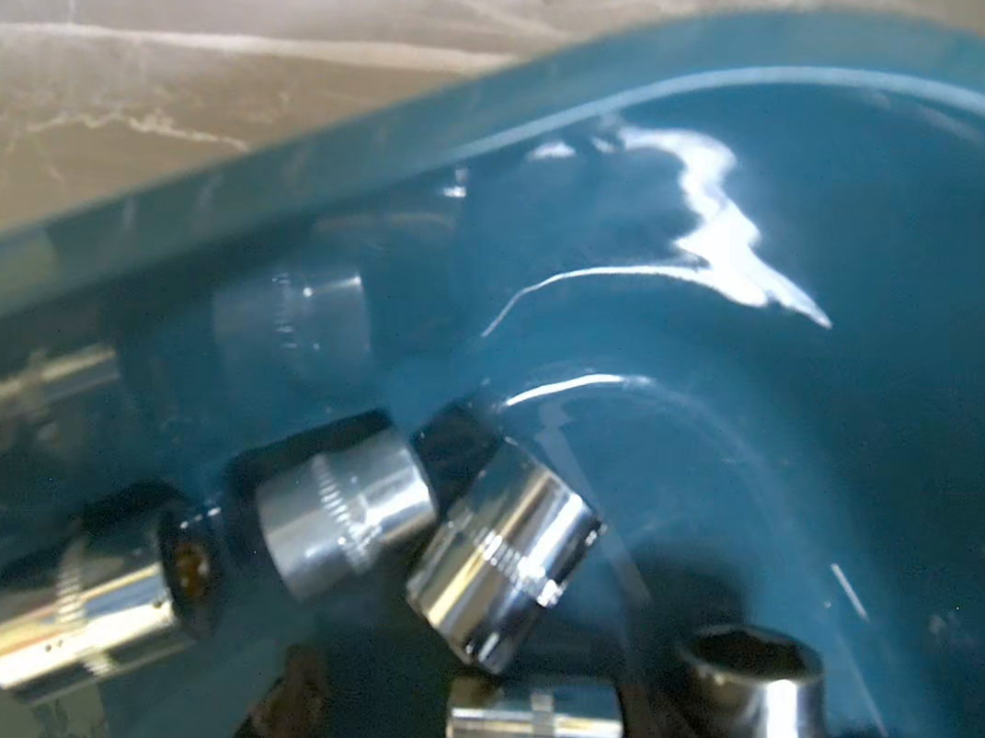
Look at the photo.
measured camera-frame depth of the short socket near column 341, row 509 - 8.5cm.
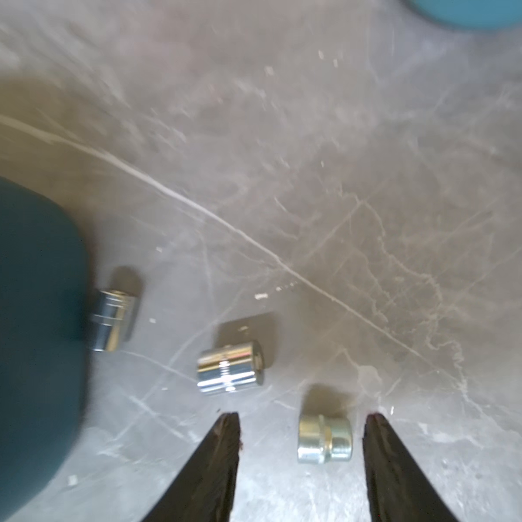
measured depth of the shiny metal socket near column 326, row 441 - 13.1cm.
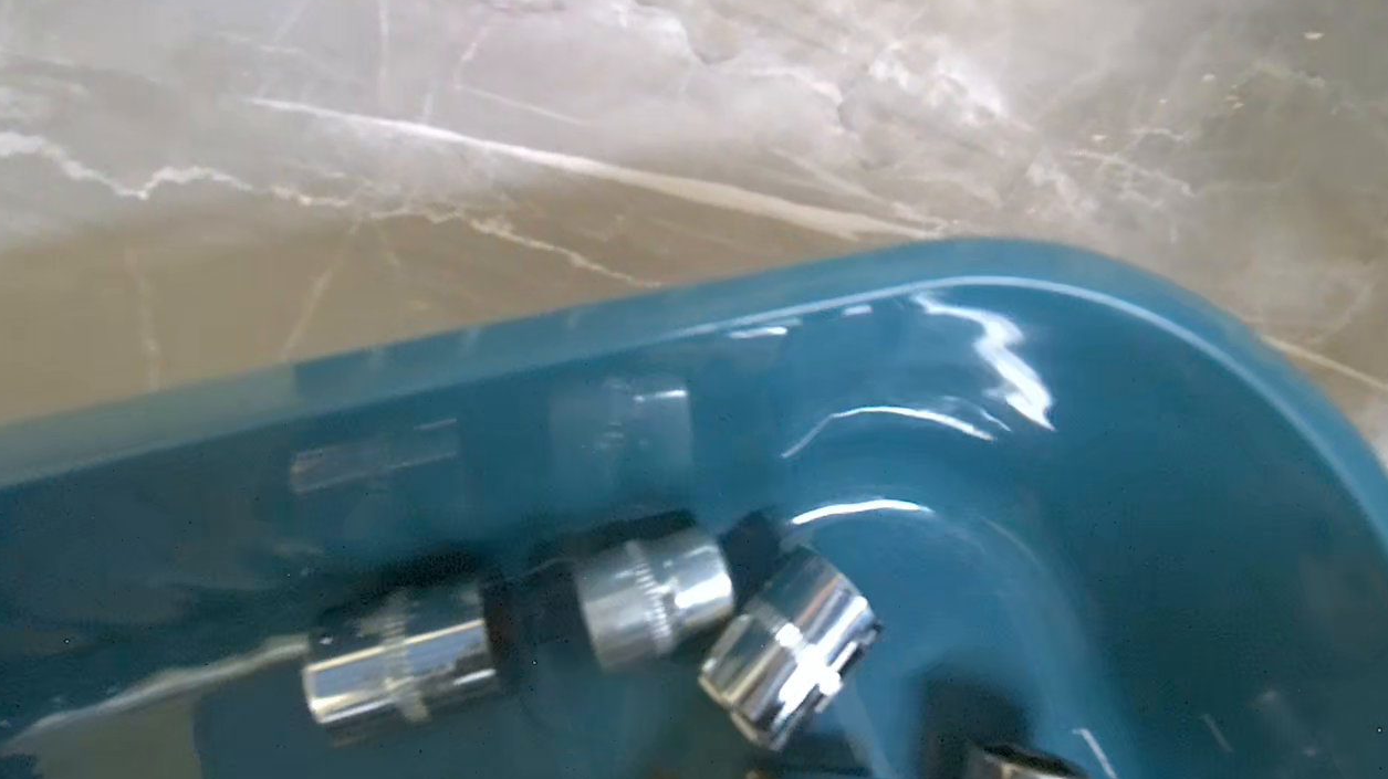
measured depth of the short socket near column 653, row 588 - 11.4cm.
